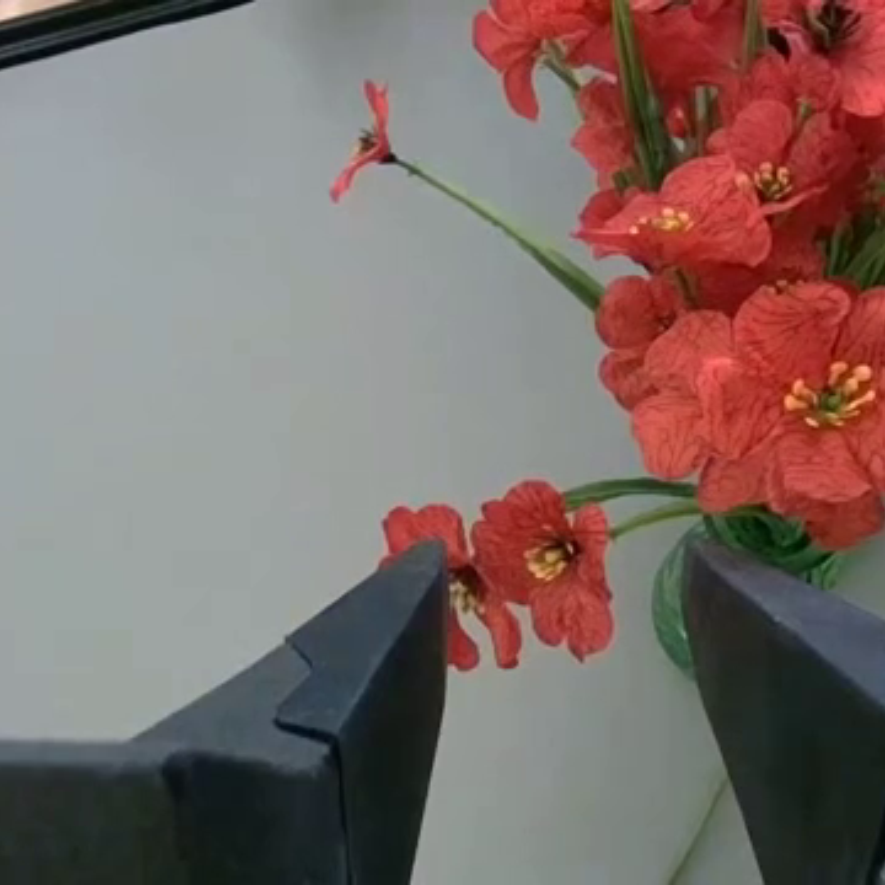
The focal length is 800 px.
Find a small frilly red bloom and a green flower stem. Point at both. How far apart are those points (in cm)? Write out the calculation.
Small frilly red bloom: pixel (539, 549), depth ~ 13.7 cm
Green flower stem: pixel (554, 261), depth ~ 22.9 cm
Gap in the image plane ~ 7.2 cm
Depth gap = 22.9 - 13.7 = 9.2 cm
Total distance = sqrt(gap in the image plane**2 + depth gap**2) = sqrt(7.2**2 + 9.2**2) = 11.7 cm
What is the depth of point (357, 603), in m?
0.083
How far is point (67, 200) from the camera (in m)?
0.638
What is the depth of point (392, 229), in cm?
58.0
